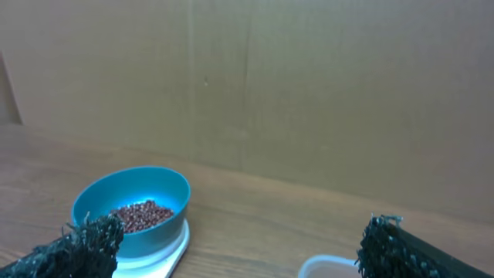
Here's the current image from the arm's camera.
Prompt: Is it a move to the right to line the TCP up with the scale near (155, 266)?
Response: no

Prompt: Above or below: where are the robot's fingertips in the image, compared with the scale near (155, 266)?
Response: above

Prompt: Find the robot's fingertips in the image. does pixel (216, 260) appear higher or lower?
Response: lower

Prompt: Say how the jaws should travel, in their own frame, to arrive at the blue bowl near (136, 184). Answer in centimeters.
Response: left 20 centimeters, down 20 centimeters, forward 31 centimeters

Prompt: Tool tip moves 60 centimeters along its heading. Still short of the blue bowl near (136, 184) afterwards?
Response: no

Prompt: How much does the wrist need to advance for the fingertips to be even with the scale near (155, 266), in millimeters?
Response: 181 millimeters

